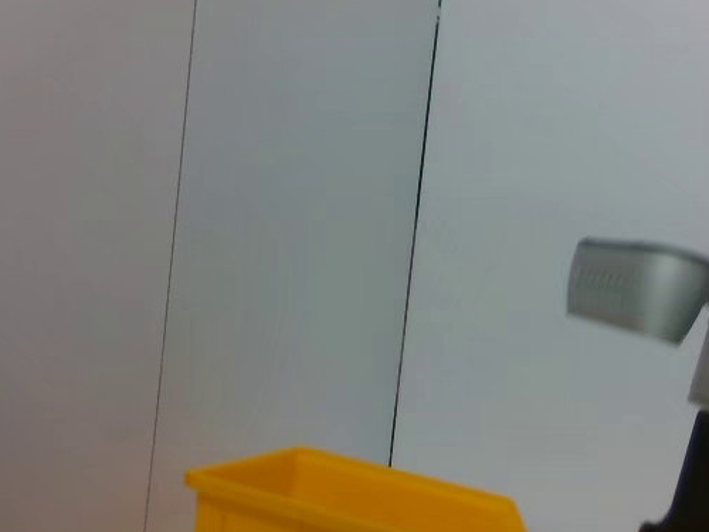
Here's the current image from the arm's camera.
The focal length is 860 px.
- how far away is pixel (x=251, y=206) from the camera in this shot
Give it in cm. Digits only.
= 73
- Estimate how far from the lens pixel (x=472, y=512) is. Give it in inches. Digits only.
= 24
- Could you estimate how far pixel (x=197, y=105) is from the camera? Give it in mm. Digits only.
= 658
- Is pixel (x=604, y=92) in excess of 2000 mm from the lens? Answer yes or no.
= no
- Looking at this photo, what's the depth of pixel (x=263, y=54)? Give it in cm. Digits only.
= 72
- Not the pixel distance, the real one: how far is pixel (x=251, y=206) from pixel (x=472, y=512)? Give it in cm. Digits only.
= 31
